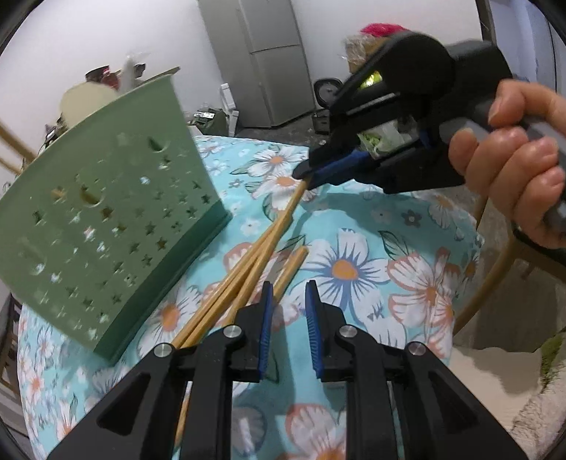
Q: How much more distant than the point at 420,267 is the point at 384,147?
Options: 88.0 centimetres | 143.1 centimetres | 33.3 centimetres | 54.2 centimetres
A: 88.0 centimetres
Q: distance camera the point at 334,387
Options: 15.9 centimetres | 5.0 centimetres | 8.9 centimetres
A: 8.9 centimetres
Q: Which is further off, the point at 362,315 or the point at 247,94?
Options: the point at 247,94 | the point at 362,315
A: the point at 247,94
Q: Which object has the greater depth, the point at 318,255 or the point at 262,232?
Options: the point at 318,255 | the point at 262,232
A: the point at 262,232
Q: Say how far the point at 384,147 is from the point at 420,267.
Options: 57.2 centimetres | 107.5 centimetres | 201.7 centimetres | 30.5 centimetres
A: 107.5 centimetres
